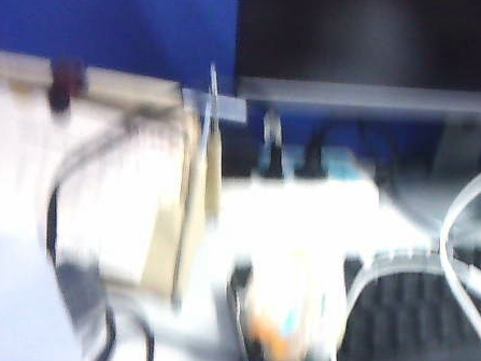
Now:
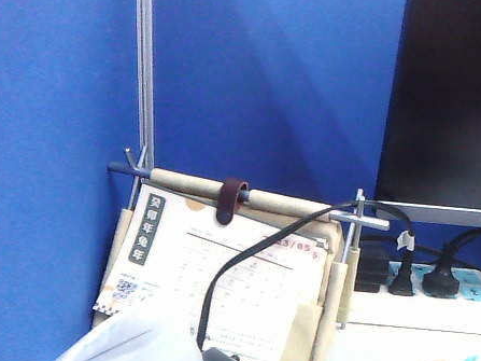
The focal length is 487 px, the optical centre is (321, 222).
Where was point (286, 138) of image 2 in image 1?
[136, 9]
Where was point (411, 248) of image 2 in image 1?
[278, 130]
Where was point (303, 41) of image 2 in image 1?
out of view
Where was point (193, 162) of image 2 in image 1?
[23, 37]
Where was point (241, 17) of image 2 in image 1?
out of view
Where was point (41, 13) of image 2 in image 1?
out of view
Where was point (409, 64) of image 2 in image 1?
out of view
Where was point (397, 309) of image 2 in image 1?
[269, 196]
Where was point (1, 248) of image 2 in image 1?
out of view
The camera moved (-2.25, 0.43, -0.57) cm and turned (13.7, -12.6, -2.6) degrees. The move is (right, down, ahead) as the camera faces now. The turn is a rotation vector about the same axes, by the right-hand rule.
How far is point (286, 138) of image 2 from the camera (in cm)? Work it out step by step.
Same point in image 1: (136, 9)
Lens distortion: small
Without the rotation = (136, 9) rotated by (-13.7, 12.6, 2.6) degrees = (266, 140)
Shift in x = 266 - 286 = -20 px
Pixels from centre = 266 - 321 = -55 px
Depth = (focal length * move right - pixels from centre * move ahead) / shift = (487 * (-2.25) - (-55) * (-0.57)) / (-20) = (-1095.75 - 31.35) / (-20) = -1127.1 / (-20) = 56.4 cm
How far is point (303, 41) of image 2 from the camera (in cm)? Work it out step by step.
Same point in image 1: out of view, so can't triangulate
Depth: about 52.2 cm
